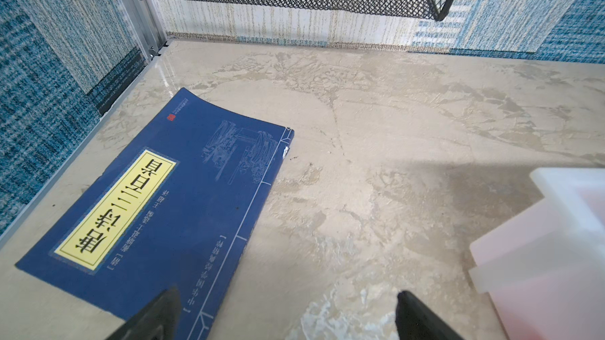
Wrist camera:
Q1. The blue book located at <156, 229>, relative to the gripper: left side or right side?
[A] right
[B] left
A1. B

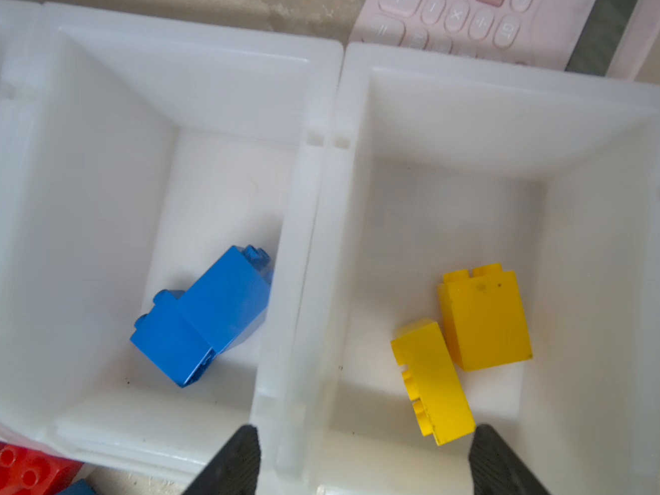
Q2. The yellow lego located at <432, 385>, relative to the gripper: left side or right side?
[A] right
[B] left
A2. A

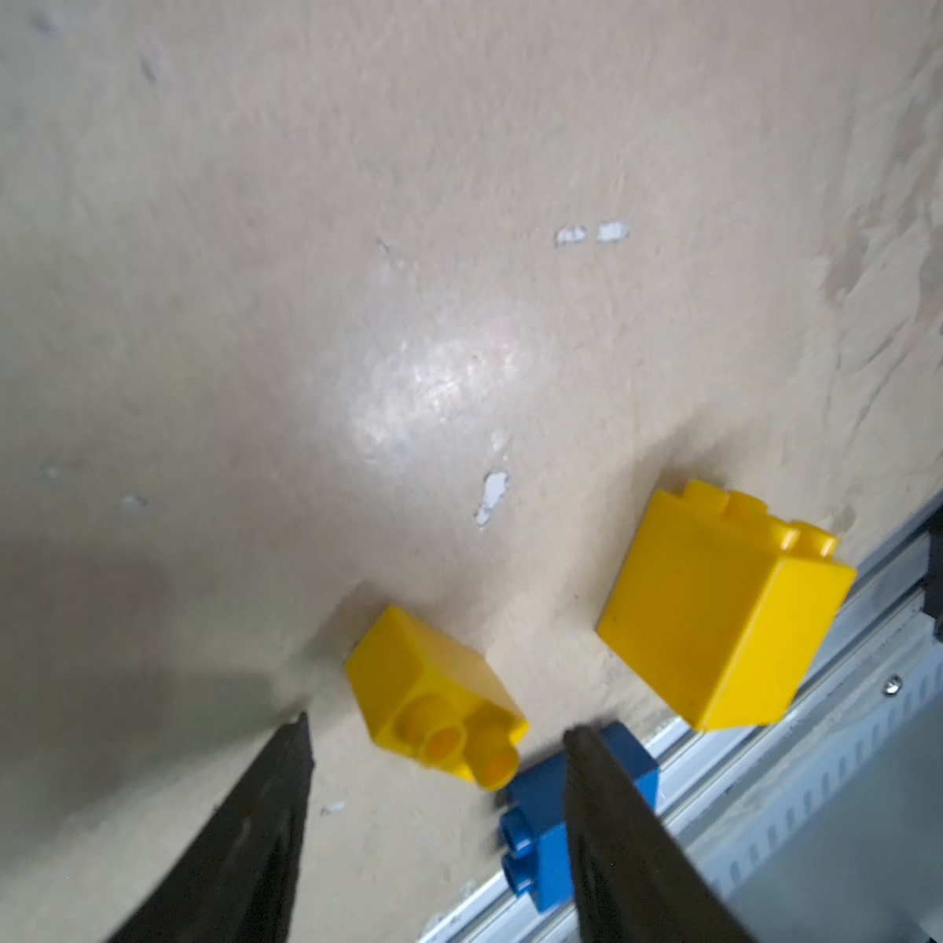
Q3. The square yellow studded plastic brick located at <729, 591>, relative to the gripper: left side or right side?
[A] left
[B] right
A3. B

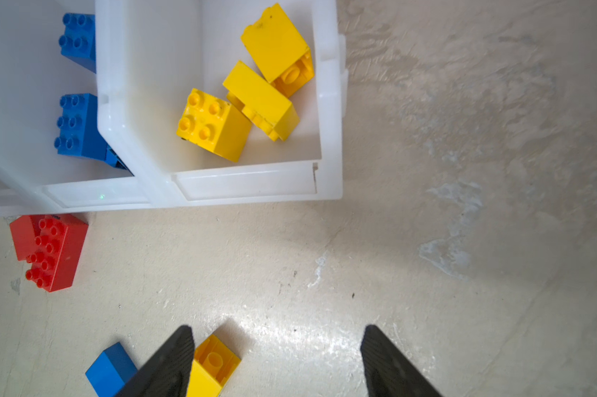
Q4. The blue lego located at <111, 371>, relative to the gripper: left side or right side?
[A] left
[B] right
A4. A

